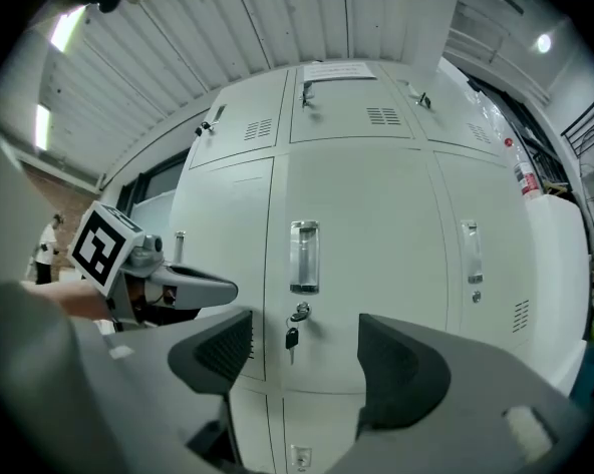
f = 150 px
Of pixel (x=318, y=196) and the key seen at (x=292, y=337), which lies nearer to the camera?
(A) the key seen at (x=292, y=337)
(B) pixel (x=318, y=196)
(A) the key seen at (x=292, y=337)
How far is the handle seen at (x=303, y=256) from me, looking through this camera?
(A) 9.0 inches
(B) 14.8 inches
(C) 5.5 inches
(A) 9.0 inches
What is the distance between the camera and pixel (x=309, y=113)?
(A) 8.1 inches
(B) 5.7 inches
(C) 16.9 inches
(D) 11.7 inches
(D) 11.7 inches
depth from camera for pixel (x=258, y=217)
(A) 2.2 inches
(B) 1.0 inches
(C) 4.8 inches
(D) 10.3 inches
(D) 10.3 inches
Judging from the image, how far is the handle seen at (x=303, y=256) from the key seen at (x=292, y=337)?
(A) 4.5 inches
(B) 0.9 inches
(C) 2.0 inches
(A) 4.5 inches
